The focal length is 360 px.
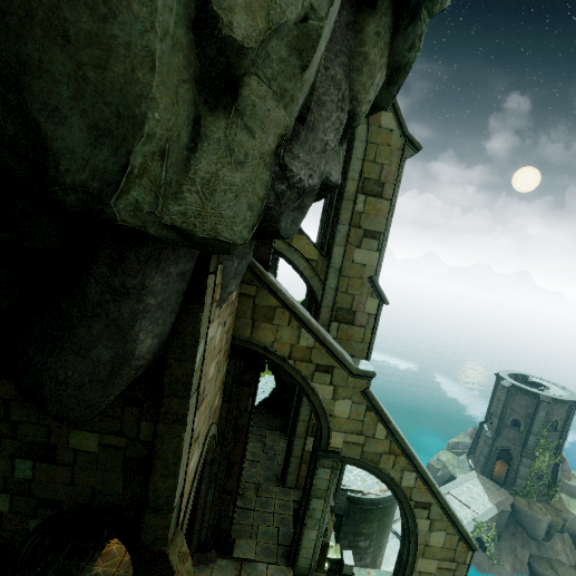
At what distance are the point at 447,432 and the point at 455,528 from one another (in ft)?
232

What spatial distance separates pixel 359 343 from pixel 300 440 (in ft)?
16.8

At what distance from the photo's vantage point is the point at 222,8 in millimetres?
4253

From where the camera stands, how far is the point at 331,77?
6.88 meters

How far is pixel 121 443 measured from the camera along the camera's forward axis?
7141 mm

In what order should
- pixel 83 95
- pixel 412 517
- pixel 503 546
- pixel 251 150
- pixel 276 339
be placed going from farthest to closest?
pixel 503 546, pixel 412 517, pixel 276 339, pixel 251 150, pixel 83 95

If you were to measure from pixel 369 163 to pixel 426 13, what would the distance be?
659cm

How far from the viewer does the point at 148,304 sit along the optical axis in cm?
588

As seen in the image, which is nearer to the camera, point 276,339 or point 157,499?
point 157,499

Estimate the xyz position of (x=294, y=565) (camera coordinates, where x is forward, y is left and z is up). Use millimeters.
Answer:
(11824, -251, -9458)

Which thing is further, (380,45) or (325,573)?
(325,573)

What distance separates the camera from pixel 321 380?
36.1 ft

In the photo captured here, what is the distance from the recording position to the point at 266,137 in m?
5.26

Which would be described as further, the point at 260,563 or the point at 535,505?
the point at 535,505

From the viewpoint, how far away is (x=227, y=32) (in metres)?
4.32

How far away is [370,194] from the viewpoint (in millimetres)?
14305

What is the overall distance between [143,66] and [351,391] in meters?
9.69

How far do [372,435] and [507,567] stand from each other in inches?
1193

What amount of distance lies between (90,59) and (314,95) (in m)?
3.92

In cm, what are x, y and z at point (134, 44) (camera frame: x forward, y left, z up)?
(393, 159, 254)

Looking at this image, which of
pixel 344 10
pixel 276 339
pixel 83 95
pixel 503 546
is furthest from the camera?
pixel 503 546

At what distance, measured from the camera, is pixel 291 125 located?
6.10 m

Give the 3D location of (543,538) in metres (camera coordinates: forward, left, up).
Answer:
(29.39, -22.66, -22.28)
